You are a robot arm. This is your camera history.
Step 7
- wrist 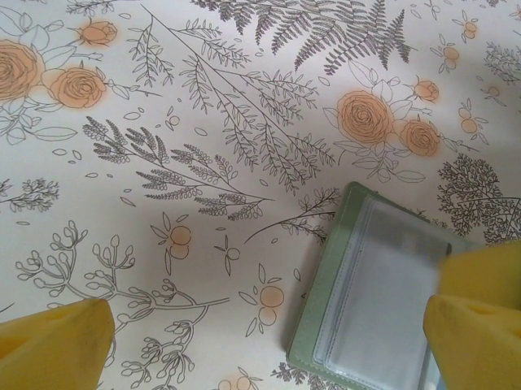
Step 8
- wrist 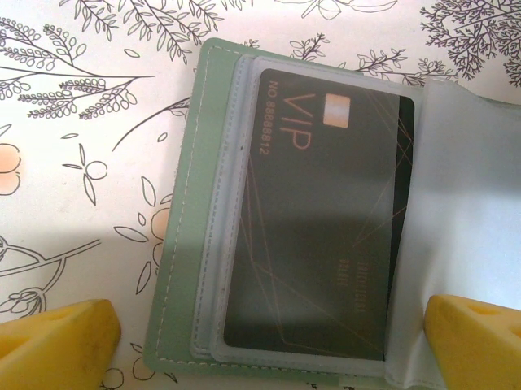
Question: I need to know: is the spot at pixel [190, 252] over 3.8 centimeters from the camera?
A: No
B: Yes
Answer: B

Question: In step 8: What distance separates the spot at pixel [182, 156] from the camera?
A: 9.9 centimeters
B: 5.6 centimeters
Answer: A

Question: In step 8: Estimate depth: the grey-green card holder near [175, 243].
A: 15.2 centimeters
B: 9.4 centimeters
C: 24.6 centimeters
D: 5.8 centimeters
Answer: B

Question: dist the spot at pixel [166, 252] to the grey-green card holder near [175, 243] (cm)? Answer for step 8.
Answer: 0.3 centimeters

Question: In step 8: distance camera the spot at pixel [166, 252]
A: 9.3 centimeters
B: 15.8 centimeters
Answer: A

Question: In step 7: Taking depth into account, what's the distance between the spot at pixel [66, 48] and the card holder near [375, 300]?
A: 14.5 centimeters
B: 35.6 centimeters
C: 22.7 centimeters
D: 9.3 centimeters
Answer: C

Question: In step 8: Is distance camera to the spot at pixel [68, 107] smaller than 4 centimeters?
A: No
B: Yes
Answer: A

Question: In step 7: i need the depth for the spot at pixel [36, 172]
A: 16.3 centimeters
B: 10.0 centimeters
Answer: A

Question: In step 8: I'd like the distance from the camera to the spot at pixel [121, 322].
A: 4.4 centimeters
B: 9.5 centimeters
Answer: B

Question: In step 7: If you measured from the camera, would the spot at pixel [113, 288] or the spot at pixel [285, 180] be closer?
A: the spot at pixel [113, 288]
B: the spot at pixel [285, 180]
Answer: A

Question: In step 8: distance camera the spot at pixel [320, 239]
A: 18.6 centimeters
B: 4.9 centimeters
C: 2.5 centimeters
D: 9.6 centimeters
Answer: D

